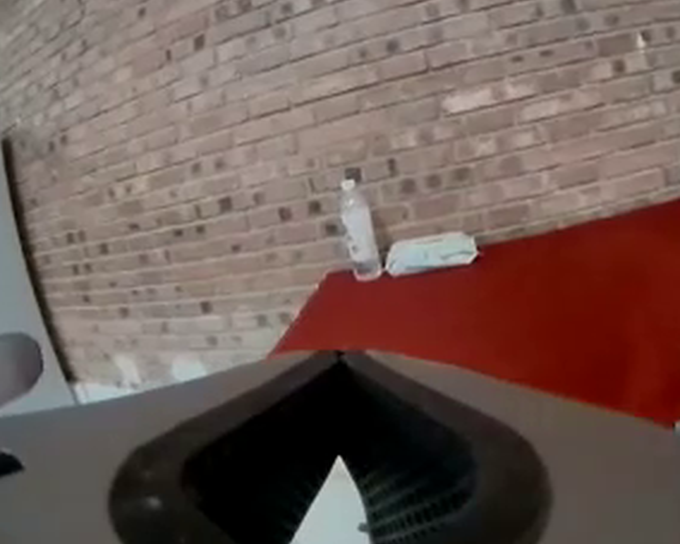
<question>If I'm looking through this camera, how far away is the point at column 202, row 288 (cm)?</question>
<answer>110.6cm</answer>
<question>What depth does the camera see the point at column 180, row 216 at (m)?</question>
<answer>1.041m</answer>
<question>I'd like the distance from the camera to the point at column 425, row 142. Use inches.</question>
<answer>32.2in</answer>
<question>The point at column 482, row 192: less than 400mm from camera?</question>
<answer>no</answer>
